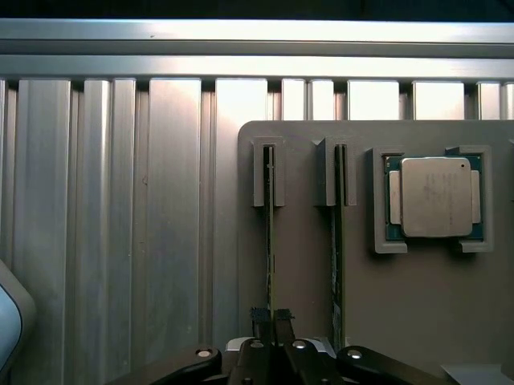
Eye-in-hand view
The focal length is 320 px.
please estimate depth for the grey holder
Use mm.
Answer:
177 mm
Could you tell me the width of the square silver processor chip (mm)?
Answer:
38 mm
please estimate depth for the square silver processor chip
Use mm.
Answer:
165 mm
